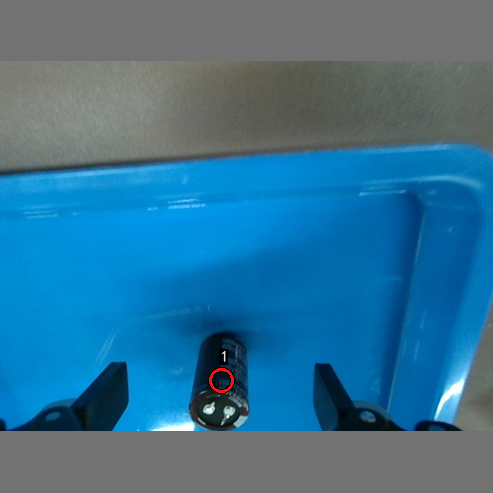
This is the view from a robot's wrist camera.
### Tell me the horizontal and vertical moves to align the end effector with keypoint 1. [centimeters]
right: 0.1, up: 0.6

